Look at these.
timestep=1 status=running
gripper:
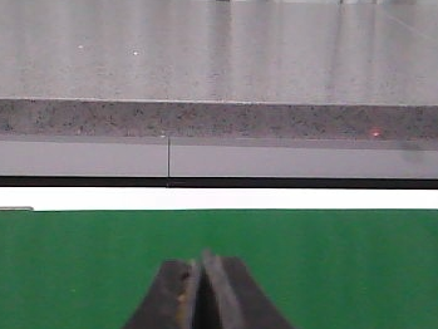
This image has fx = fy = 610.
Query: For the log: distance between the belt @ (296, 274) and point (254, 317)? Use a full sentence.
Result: In the real scene, the belt @ (296, 274) and point (254, 317) are separated by 30.0 cm, point to point.
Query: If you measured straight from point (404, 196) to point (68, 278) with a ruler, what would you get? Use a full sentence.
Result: The straight-line distance between point (404, 196) and point (68, 278) is 39.8 cm.
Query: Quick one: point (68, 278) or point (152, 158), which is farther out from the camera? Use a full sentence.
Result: Of point (152, 158) and point (68, 278), the one sitting further away is point (152, 158).
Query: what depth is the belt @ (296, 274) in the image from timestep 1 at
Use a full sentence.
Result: From the lens, the belt @ (296, 274) in the image from timestep 1 is about 38.7 cm away.
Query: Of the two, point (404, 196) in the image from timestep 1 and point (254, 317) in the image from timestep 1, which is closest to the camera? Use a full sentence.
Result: Comparing point (404, 196) in the image from timestep 1 and point (254, 317) in the image from timestep 1, the smaller distance from the camera belongs to point (254, 317) in the image from timestep 1.
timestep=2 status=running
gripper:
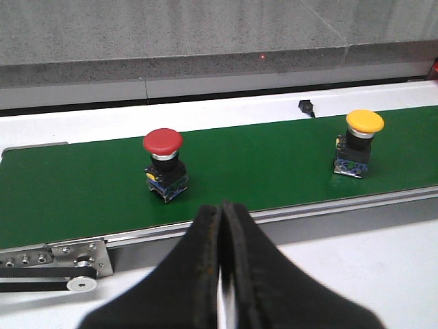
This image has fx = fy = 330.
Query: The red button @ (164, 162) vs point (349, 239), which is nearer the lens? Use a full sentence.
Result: In the depth comparison of the red button @ (164, 162) and point (349, 239), the closer one is the red button @ (164, 162).
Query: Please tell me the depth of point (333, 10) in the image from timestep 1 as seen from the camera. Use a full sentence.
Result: The camera is separated from point (333, 10) in the image from timestep 1 by 113.0 cm.
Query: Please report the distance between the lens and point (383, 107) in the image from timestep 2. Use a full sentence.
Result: The camera is separated from point (383, 107) in the image from timestep 2 by 63.7 cm.
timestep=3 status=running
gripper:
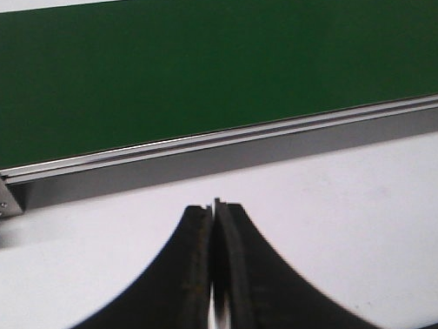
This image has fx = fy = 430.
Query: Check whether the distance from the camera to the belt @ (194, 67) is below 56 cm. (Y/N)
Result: Y.
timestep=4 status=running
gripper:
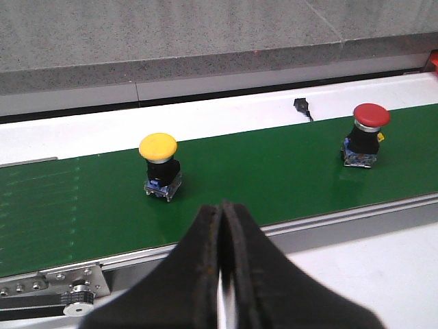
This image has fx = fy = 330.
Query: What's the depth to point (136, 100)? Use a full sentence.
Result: The picture puts point (136, 100) at a depth of 61.3 cm.
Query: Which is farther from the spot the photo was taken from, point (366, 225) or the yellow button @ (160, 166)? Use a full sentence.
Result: Given point (366, 225) and the yellow button @ (160, 166), the farther one from the lens is point (366, 225).
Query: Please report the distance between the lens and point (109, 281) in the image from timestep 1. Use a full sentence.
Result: Looking through the camera, point (109, 281) in the image from timestep 1 is about 37.2 cm away.
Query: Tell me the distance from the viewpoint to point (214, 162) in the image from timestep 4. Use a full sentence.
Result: Point (214, 162) in the image from timestep 4 appears at a camera distance of 42.1 cm.
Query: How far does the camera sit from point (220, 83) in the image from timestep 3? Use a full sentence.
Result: The distance from the camera to point (220, 83) in the image from timestep 3 is 34.1 cm.
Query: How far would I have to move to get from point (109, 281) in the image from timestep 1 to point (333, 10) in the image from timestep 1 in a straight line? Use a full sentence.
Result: The distance from point (109, 281) in the image from timestep 1 to point (333, 10) in the image from timestep 1 is 88.0 cm.
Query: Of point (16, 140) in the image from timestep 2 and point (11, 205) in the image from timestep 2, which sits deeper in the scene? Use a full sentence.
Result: Of point (16, 140) in the image from timestep 2 and point (11, 205) in the image from timestep 2, the camera is farther from point (16, 140) in the image from timestep 2.
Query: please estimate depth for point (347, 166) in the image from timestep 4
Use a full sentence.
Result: The depth of point (347, 166) in the image from timestep 4 is 41.6 cm.
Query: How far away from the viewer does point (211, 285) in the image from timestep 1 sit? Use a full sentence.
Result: Along the camera's viewing axis, point (211, 285) in the image from timestep 1 is 10.7 cm out.
